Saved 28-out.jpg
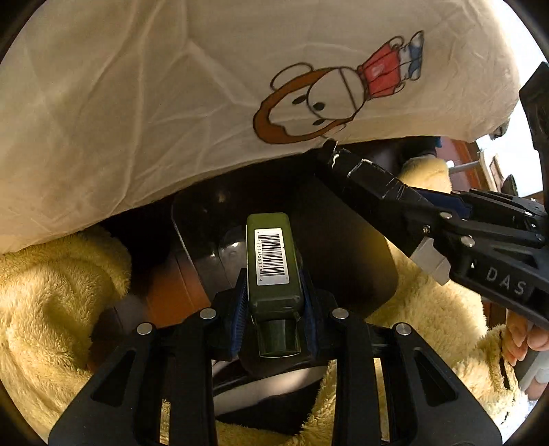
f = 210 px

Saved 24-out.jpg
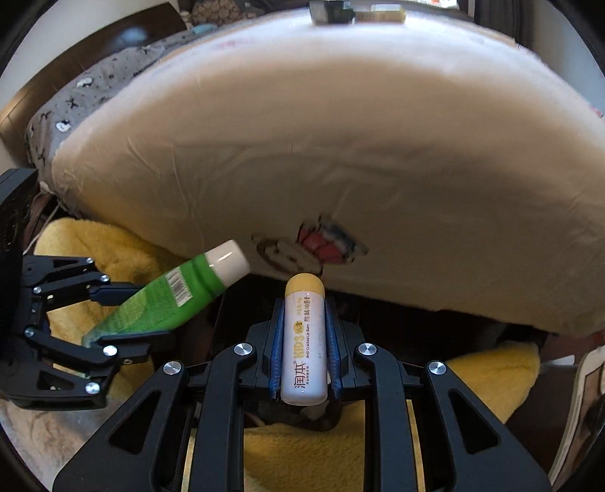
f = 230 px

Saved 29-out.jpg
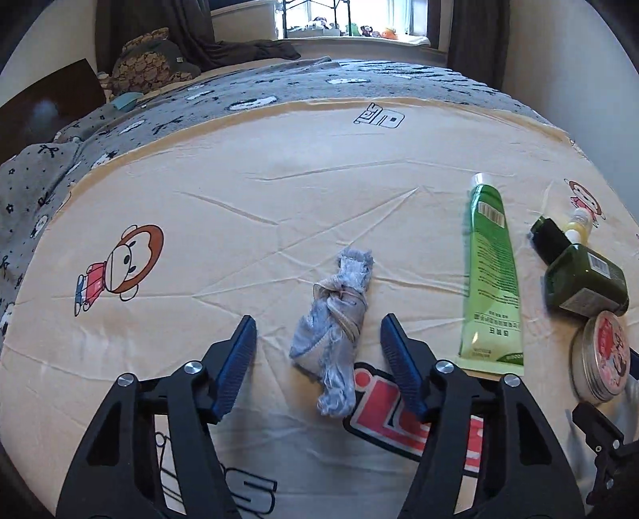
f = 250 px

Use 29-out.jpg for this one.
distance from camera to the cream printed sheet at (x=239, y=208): 19.5 cm
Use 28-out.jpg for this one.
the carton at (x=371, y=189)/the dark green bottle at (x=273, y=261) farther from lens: the carton
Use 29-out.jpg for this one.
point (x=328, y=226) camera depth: 17.3 cm
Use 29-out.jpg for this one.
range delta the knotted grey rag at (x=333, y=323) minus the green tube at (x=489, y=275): -2.1 cm
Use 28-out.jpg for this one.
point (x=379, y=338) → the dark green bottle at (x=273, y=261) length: 6.2 cm
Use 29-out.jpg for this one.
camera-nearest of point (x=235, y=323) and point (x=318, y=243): point (x=235, y=323)
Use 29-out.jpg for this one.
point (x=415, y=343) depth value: 9.2 cm
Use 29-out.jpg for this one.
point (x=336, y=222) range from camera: 17.5 cm
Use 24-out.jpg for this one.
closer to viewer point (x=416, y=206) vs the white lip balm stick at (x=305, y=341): the white lip balm stick at (x=305, y=341)
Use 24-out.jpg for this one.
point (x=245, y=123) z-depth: 12.6 cm
